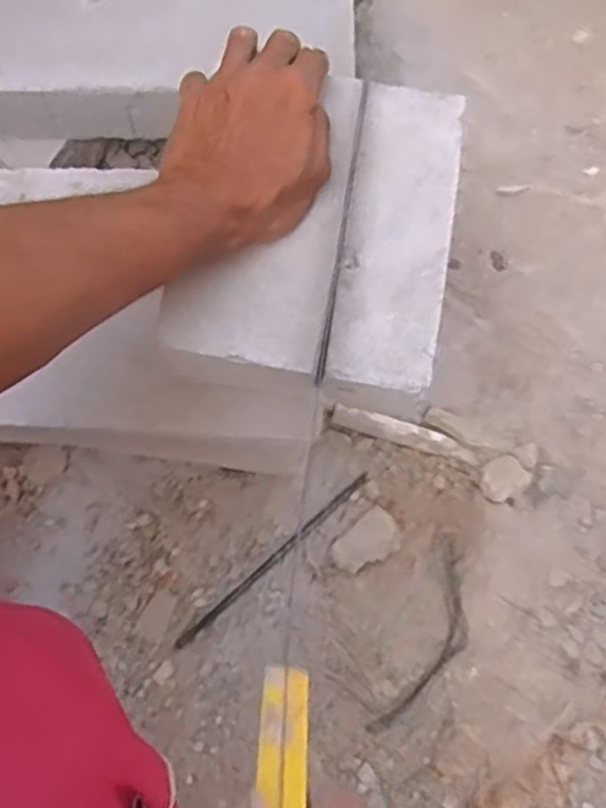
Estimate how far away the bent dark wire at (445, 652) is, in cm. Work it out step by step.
Edges: (453, 538), (372, 734)
Physical size ≈ 16.3 cm
Size in the image = sqrt((453 - 372)^2 + (734 - 538)^2) = 212 px
Focal length ≈ 810 px
Distance = focal length * physical size / size in the image = 810 * 16.3 / 212 = 62.3 cm
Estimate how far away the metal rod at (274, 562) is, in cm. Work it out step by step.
Edges: (175, 648), (367, 476)
Physical size ≈ 21.0 cm
Size in the image = sqrt((367 - 175)^2 + (648 - 476)^2) = 258 px
Distance = focal length * physical size / size in the image = 810 * 21.0 / 258 = 65.9 cm
